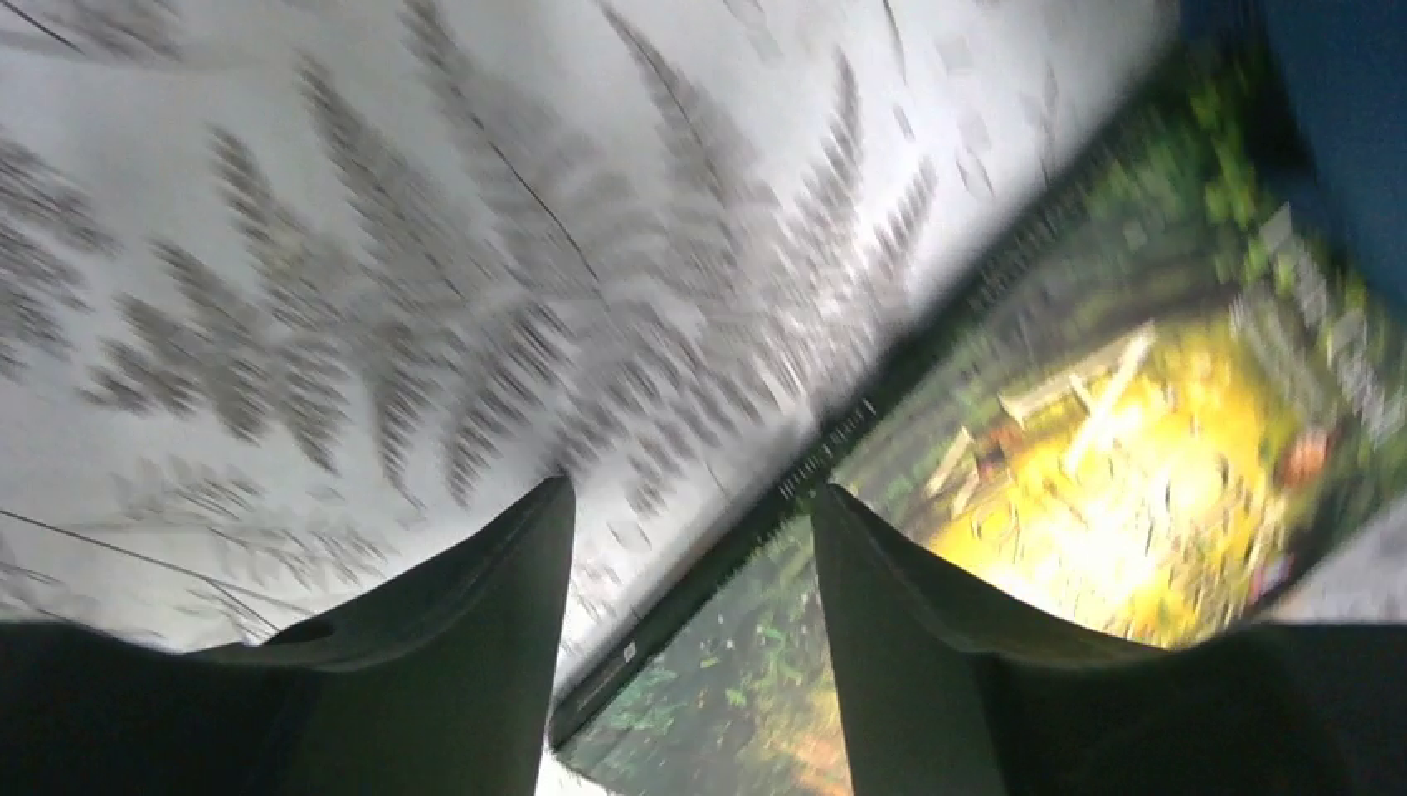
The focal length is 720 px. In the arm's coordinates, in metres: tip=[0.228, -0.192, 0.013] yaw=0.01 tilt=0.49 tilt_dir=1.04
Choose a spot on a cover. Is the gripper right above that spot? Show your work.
Cover: at (1135, 451)
Where the gripper would land: (685, 472)
Gap right in the picture ≈ 0.120 m
Gap up in the picture ≈ -0.009 m, after correcting for the viewing angle (in raw pixels, the point is above the landing spot)
Picture right, in the arm's axes = (cos(yaw), sin(yaw)) = (cos(0.01), sin(0.01)) = (1.000, 0.010)
Picture up, in the arm's axes = (-sin(yaw), cos(yaw)) = (-0.010, 1.000)
Move = gap right × picture right + gap up × picture up = 0.120 × (1.000, 0.010) + (-0.009) × (-0.010, 1.000) = (0.120, -0.008) m
Target = tip + move = (0.228, -0.192) + (0.120, -0.008) = (0.348, -0.200) m
Length of the move = √(0.120² + (-0.008)²) = 0.120 m
Lined up (within 0.02 m)? 0.120 ≥ 0.02, so no
